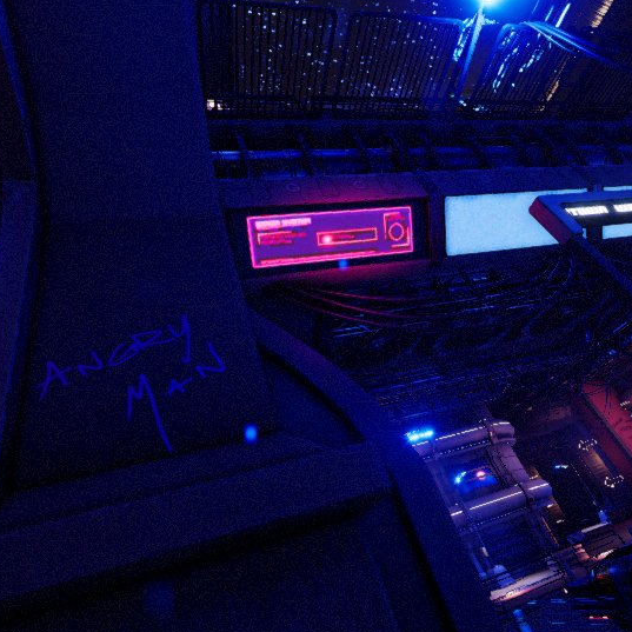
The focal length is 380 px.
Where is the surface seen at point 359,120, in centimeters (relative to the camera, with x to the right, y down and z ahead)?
(113, -512, 1027)

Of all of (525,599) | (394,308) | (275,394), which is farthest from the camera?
(525,599)

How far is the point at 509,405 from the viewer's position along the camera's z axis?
36.6m

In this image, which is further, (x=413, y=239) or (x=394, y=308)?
(x=394, y=308)

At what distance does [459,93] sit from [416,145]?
1580 millimetres

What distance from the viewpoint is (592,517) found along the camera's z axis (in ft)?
132

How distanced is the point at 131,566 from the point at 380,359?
1815 centimetres

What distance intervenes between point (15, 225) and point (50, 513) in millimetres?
3970

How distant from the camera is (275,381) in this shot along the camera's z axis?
23.8 ft

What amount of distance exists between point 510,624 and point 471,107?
18158 mm

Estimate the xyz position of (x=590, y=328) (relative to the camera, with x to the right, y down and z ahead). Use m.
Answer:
(18.45, 0.95, 26.04)

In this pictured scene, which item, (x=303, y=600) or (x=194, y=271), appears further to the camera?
(x=194, y=271)

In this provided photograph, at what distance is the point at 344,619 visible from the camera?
9.08ft

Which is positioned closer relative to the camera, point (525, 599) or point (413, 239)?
point (413, 239)

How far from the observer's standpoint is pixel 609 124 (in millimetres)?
12964

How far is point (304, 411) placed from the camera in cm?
695

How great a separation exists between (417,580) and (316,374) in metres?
3.62

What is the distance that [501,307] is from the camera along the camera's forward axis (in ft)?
28.1

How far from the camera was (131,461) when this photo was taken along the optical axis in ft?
11.9

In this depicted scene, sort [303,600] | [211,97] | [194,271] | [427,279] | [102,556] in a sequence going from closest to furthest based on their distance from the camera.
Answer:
[102,556], [303,600], [194,271], [211,97], [427,279]

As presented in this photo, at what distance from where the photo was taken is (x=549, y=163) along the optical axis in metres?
11.4

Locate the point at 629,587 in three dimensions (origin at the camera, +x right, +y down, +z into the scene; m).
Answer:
(7.02, 6.12, 8.37)

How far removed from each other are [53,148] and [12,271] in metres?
2.39
